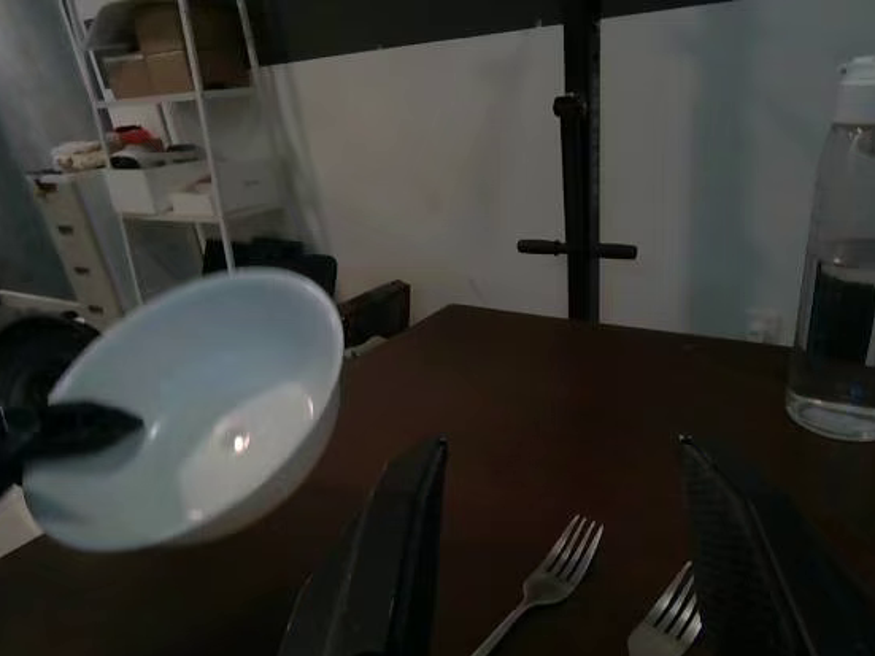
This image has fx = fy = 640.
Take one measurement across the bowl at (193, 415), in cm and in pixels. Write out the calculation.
Real size ≈ 14.7 cm
Endpoints: (25, 499), (342, 341)
Size in the image = √((342 - 25)² + (499 - 341)²) = 354 px
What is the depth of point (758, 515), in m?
0.081
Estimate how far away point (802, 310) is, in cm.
37.9
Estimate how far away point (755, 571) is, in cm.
7.6
